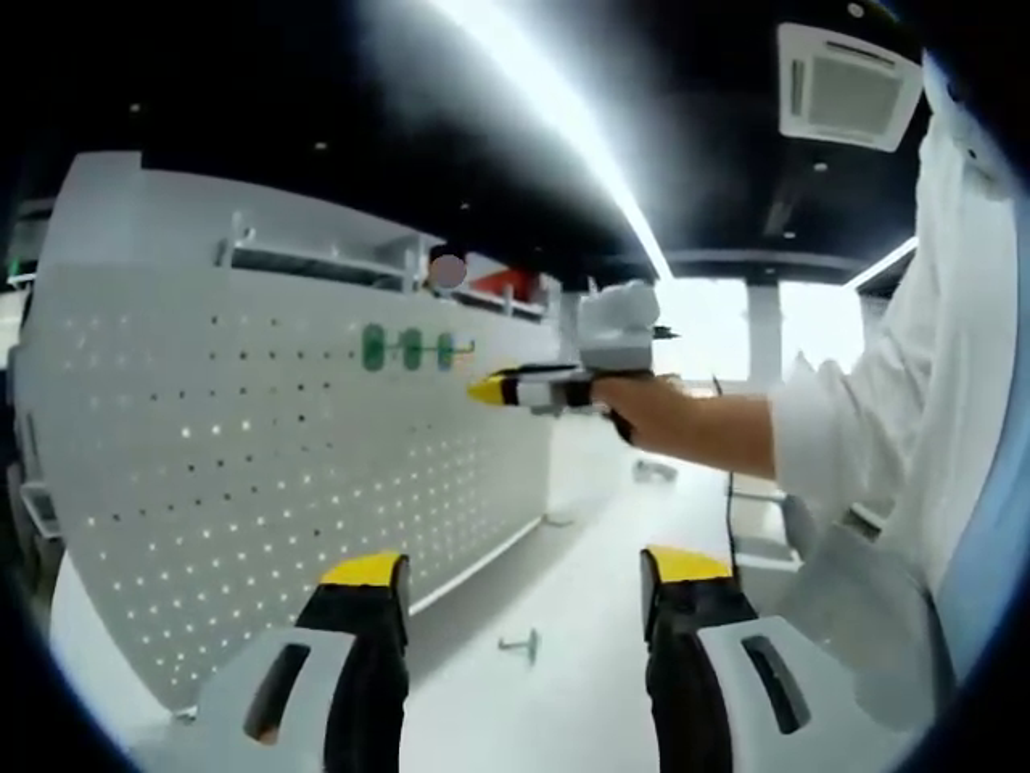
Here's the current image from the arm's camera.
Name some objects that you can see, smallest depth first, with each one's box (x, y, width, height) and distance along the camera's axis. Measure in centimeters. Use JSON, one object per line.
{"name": "metal hook", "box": [499, 628, 42, 39], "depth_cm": 30.0}
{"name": "green round object", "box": [362, 324, 24, 48], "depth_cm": 30.0}
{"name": "green round object", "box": [399, 329, 24, 41], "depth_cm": 34.2}
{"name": "green round object", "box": [436, 333, 19, 39], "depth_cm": 39.0}

